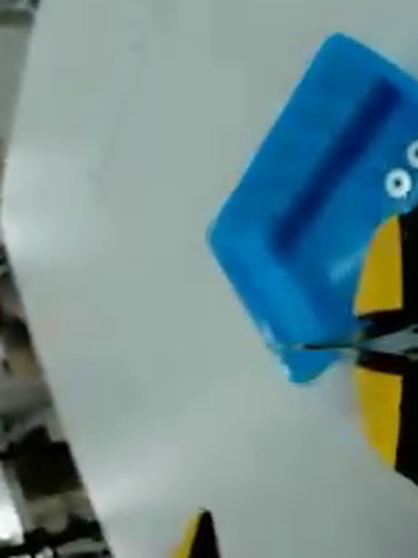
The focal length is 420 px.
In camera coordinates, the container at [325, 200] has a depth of 27.6 centimetres.
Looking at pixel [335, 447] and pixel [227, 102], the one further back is pixel [227, 102].
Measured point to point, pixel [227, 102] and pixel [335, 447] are 29.1 centimetres apart.
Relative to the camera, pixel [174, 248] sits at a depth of 42.9 centimetres.
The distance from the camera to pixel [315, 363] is 22.9 centimetres.
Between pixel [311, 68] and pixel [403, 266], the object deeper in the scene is pixel [311, 68].
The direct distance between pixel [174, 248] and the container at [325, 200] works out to 19.2 centimetres.
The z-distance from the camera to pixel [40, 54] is 77.9 centimetres.
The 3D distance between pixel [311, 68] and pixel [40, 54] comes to 79.5 centimetres.
